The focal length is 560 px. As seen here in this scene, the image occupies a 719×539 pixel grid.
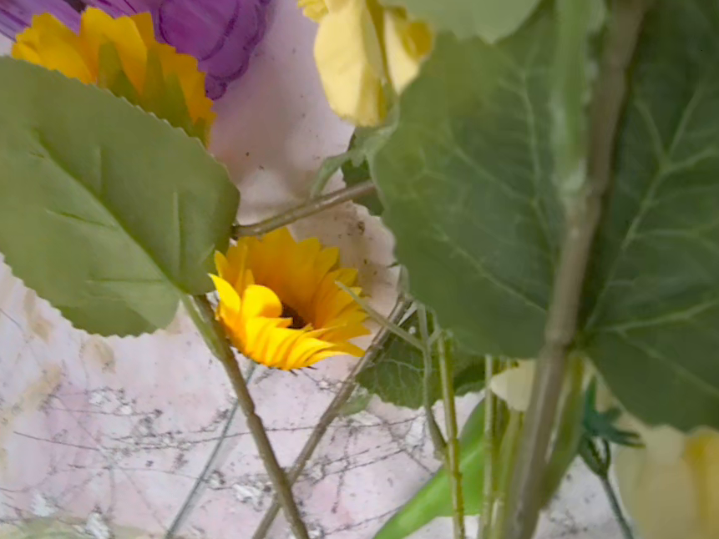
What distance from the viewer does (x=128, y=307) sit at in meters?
0.20

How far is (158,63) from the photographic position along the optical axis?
0.22 m

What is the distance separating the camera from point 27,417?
352mm

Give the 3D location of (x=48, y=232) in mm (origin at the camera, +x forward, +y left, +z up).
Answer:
(196, 96, 9)

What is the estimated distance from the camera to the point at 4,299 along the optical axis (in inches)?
15.00

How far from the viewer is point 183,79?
228 millimetres

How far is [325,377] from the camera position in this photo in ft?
0.75

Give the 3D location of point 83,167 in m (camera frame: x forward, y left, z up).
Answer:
(0.196, 0.085, 0.028)

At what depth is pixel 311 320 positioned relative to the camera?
0.20m

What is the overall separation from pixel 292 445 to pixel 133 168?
0.11 metres

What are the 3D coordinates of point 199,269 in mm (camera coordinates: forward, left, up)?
(204, 53, -1)

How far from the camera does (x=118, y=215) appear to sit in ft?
0.65

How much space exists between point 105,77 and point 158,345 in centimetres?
12.5

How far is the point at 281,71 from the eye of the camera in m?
0.26

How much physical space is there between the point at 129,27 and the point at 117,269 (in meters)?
0.08
